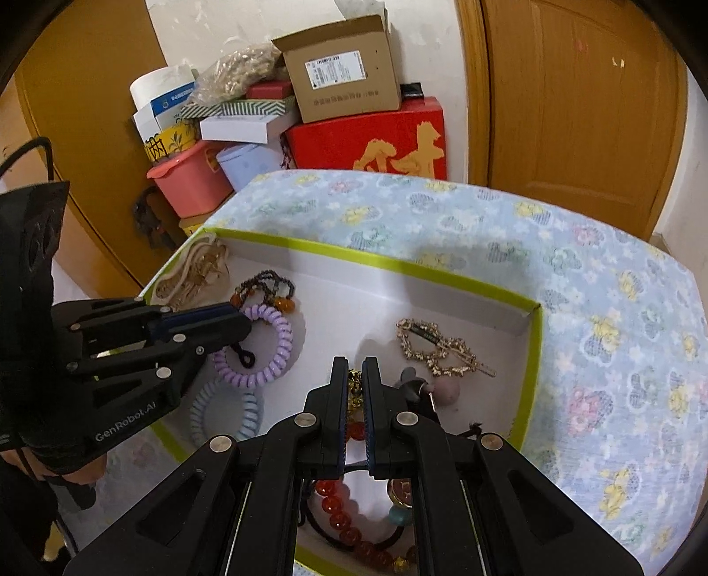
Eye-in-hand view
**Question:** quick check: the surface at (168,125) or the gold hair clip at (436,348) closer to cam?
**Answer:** gold hair clip at (436,348)

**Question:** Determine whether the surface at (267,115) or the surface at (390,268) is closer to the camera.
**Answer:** surface at (390,268)

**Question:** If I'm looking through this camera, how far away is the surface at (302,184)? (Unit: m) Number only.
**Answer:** 0.299

